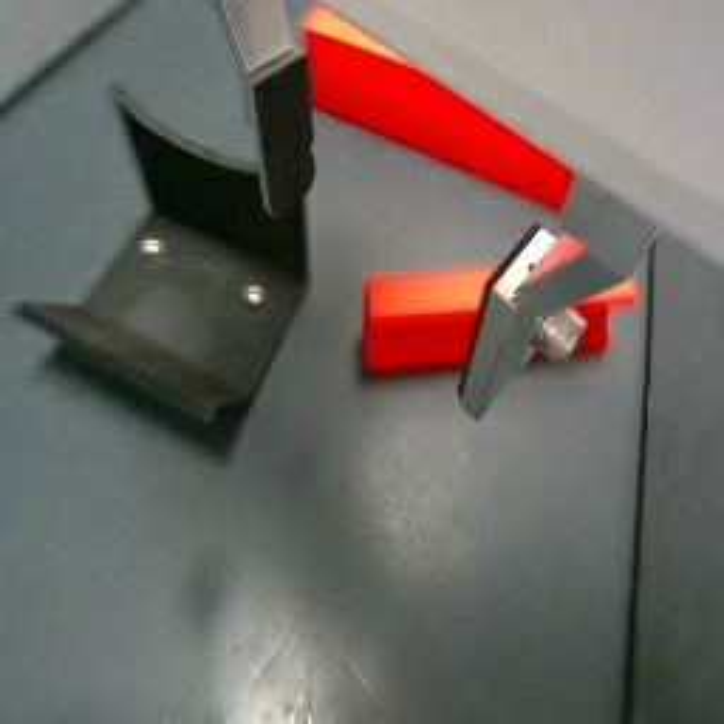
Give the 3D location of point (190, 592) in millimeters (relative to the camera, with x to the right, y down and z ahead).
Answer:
(-76, 81, 205)

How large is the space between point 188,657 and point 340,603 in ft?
0.228

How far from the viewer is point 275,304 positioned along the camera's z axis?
0.889 feet

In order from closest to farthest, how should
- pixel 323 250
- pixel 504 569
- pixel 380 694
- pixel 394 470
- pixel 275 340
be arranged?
pixel 380 694, pixel 504 569, pixel 394 470, pixel 275 340, pixel 323 250

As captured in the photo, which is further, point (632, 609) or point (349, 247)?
point (349, 247)

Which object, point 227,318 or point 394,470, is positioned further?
point 227,318

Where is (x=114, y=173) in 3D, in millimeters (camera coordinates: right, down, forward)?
(-180, -106, 329)

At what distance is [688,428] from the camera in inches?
8.85

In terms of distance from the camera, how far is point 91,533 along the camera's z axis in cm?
21.5

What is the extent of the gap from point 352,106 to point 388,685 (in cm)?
30.8

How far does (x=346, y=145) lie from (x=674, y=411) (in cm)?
26.0

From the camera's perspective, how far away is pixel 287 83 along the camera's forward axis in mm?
153

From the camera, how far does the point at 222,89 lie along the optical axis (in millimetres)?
381

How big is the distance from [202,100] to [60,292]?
0.568 feet

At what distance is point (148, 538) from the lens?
0.705 feet

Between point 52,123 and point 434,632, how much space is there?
0.397 meters

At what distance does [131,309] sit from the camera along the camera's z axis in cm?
26.5

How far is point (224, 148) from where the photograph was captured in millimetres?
346

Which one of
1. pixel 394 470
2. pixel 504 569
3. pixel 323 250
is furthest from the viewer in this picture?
pixel 323 250

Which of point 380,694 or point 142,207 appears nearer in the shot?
point 380,694

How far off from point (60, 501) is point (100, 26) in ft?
1.189

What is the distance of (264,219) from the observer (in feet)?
0.860

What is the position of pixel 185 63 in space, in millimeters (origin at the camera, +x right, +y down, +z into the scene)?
(-153, -203, 397)
